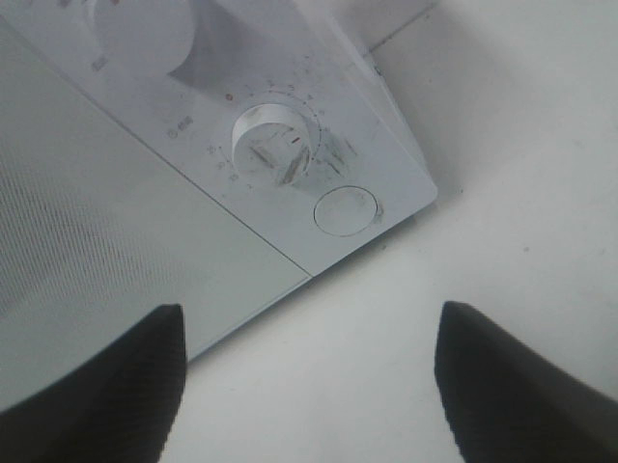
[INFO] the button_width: 3.5cm.
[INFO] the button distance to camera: 26.5cm.
